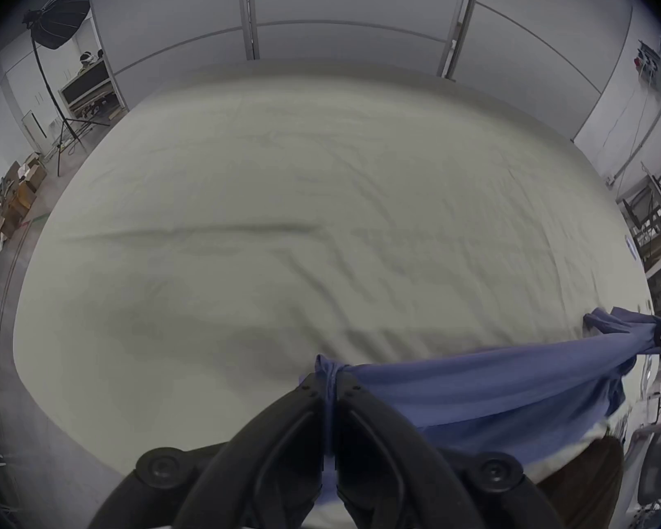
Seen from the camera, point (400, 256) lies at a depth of 0.261 meters.
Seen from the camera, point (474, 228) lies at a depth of 0.287 meters.
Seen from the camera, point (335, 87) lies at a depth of 0.461 meters.
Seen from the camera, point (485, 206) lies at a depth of 0.309 meters.
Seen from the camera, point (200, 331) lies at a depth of 0.212 meters.
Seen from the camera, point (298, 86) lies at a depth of 0.460 meters.
